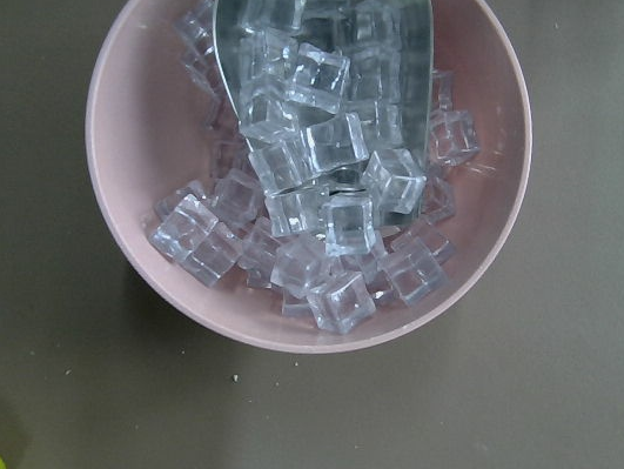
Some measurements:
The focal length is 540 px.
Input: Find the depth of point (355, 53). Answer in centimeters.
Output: 25.8 cm
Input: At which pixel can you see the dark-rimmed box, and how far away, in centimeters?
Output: dark-rimmed box not found
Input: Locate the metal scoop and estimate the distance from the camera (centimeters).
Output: (407, 19), 25.4 cm
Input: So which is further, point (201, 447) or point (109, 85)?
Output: point (201, 447)
